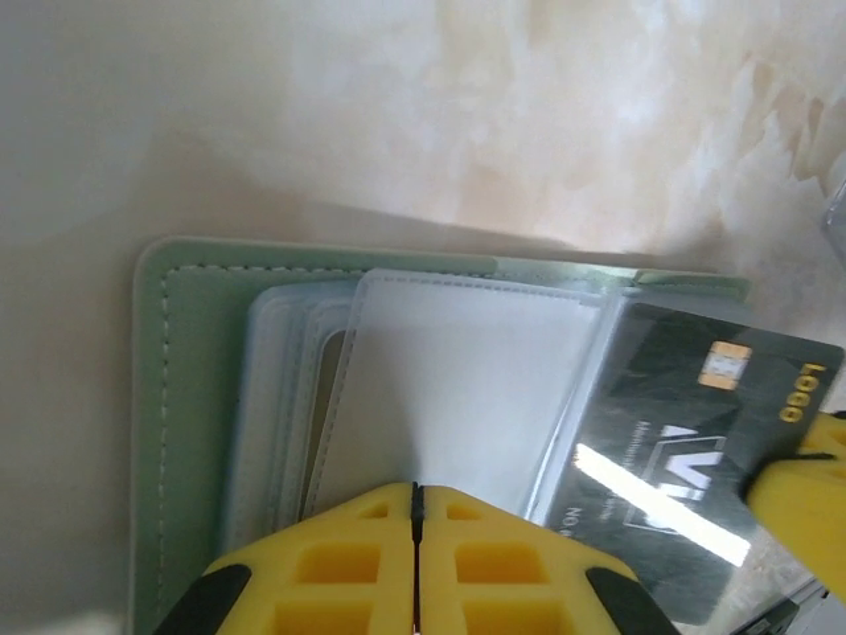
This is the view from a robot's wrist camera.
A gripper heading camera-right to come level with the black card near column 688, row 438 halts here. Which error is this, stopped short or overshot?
stopped short
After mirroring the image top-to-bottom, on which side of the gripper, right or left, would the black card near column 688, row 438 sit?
right
